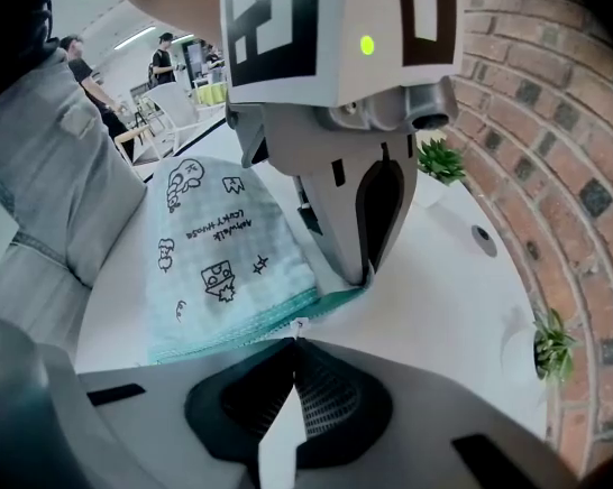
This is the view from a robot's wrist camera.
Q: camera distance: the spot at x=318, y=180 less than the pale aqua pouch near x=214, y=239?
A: Yes.
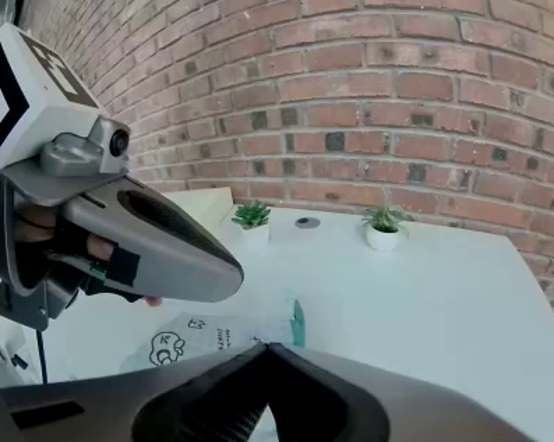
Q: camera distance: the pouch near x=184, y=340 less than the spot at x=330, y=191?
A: Yes.
